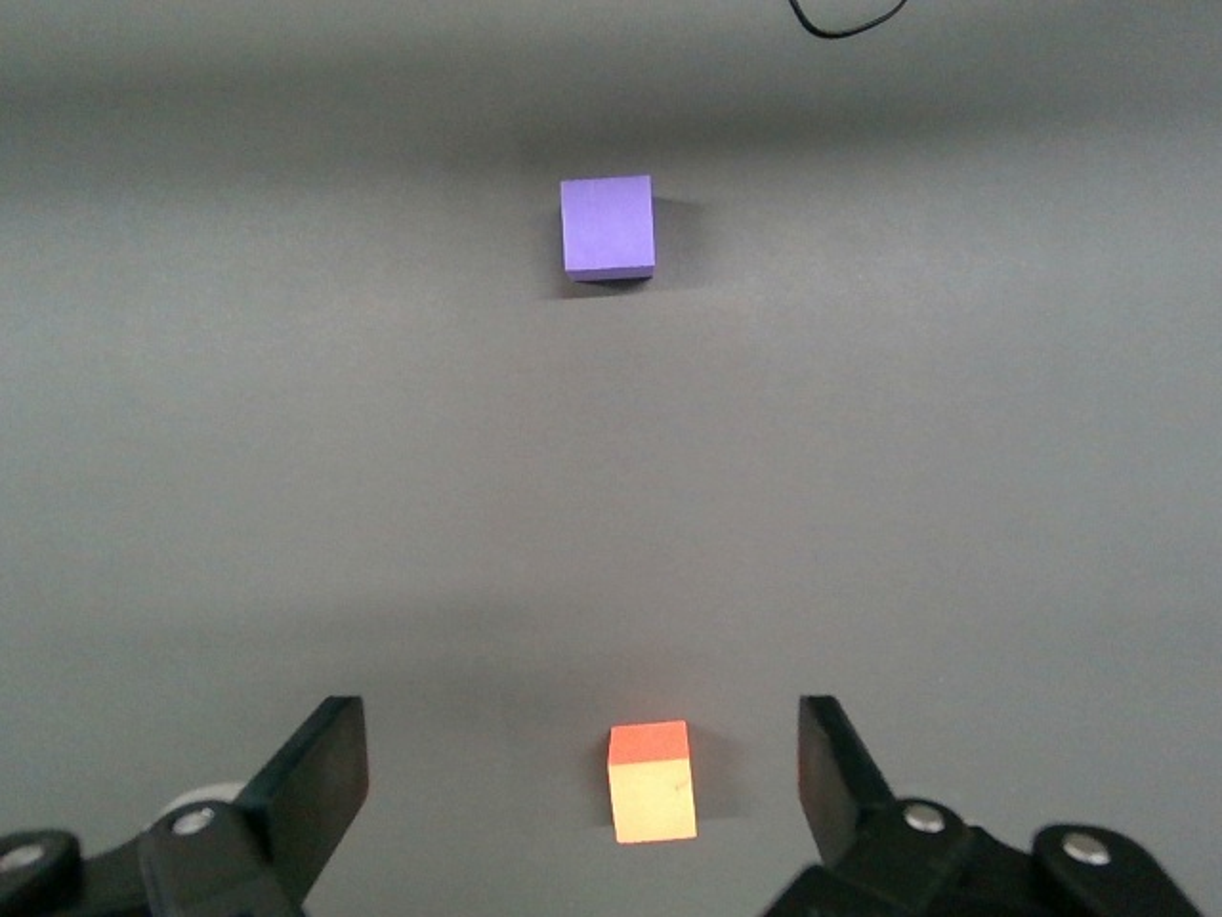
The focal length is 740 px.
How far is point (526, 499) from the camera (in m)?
0.581
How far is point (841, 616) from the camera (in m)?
0.581
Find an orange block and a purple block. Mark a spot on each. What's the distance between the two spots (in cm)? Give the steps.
Orange block: at (650, 780), depth ≈ 54.1 cm
Purple block: at (608, 228), depth ≈ 50.2 cm
Difference across the image ≈ 39.4 cm
Depth difference = 54.1 - 50.2 = 3.9 cm
Distance = √(difference across the image² + depth difference²) = √(39.4² + 3.9²) = 39.6 cm
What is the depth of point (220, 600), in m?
0.599
